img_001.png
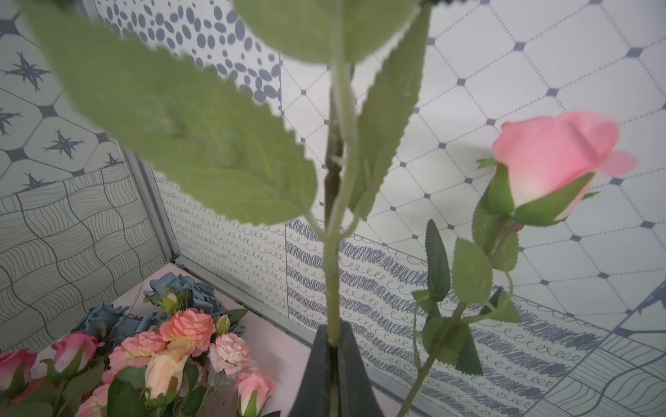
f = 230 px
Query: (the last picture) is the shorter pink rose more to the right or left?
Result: left
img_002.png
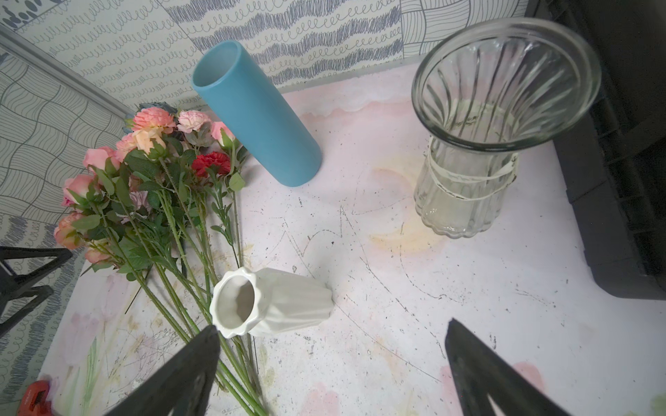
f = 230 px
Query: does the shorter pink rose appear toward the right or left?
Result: left
